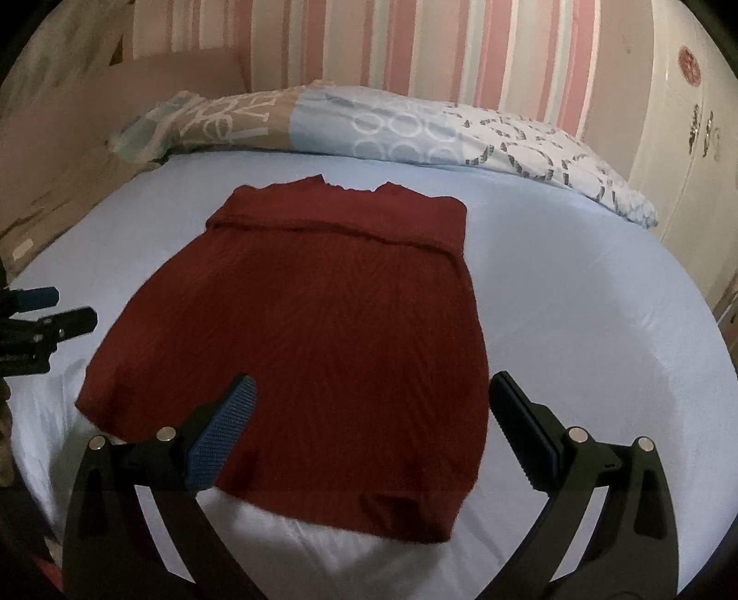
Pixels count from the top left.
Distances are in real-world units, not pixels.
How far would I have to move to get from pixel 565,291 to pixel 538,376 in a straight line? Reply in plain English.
The estimated distance from pixel 538,376 to pixel 565,291 is 180 mm.
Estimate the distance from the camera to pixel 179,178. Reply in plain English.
The distance between the lens and pixel 179,178 is 617 mm.
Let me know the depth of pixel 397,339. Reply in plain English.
By my estimate, pixel 397,339 is 263 mm from the camera.
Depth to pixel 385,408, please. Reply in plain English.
In this image, the depth of pixel 385,408 is roughly 209 mm.
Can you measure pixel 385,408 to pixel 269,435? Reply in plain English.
Taking depth into account, pixel 385,408 and pixel 269,435 are 91 mm apart.
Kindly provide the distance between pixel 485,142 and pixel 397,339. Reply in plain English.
Taking depth into account, pixel 485,142 and pixel 397,339 are 641 mm apart.
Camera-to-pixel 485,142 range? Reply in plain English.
Measured from the camera, pixel 485,142 is 631 mm away.
